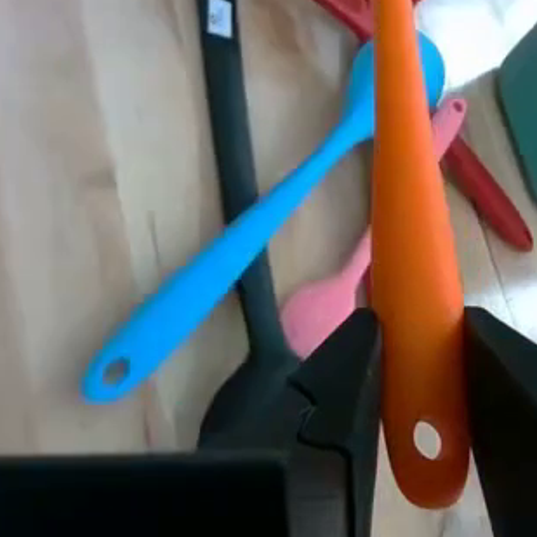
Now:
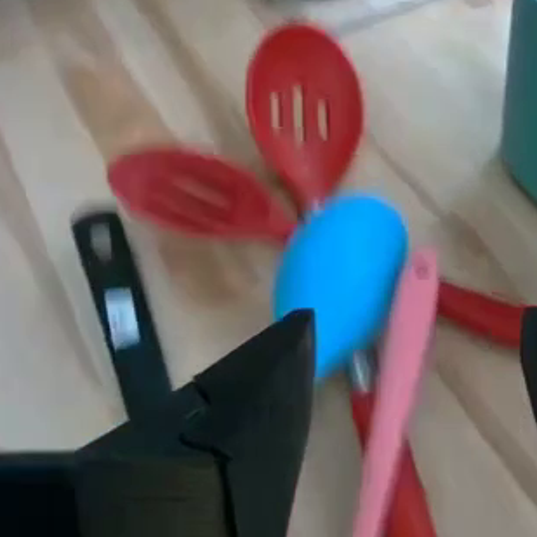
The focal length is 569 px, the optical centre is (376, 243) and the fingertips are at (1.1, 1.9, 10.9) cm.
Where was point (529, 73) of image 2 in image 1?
out of view
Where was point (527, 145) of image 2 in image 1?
[529, 75]
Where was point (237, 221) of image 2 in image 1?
[336, 1]
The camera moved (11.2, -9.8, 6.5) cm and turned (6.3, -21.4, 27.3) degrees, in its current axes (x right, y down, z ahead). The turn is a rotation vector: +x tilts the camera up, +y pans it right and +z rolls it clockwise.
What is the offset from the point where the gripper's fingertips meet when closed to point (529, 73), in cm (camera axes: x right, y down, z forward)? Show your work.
Same point in image 1: out of view, so can't triangulate
Estimated depth ≈ 26.4 cm
Right of the camera = (x − centre x) × depth / focal length = (529 − 376) × 26.4 / 569 = 7.1 cm
Down from the camera = (y − centre y) × depth / focal length = (73 − 243) × 26.4 / 569 = -7.9 cm
From the fingertips = (right, down, depth) − fingertips = (7.1, -7.9, 26.4) − (1.1, 1.9, 10.9) = (6.0, -9.8, 15.5) cm
Would closing now pinch that exact spot? no
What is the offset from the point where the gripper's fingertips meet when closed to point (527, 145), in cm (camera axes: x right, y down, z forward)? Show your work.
Same point in image 1: (529, 75)
Lens distortion: small
Corrected for the turn = (529, 75) rotated by (-6.3, 21.4, -27.3) degrees = (675, 8)
Shift in x = 675 − 527 = 148 px
Pixels from centre = 675 − 376 = 299 px
Depth = (focal length × move right − pixels from centre × move ahead) / shift = (569 × 11.2 − 299 × 6.5) / 148 = (6372.8 − 1943.5) / 148 = 4429.3 / 148 = 29.9 cm
Right of the camera = (x − centre x) × depth / focal length = (527 − 376) × 29.9 / 569 = 7.9 cm
Down from the camera = (y − centre y) × depth / focal length = (145 − 243) × 29.9 / 569 = -5.1 cm
From the fingertips = (right, down, depth) − fingertips = (7.9, -5.1, 29.9) − (1.1, 1.9, 10.9) = (6.8, -7.0, 19.0) cm
Would closing now pinch that exact spot? no
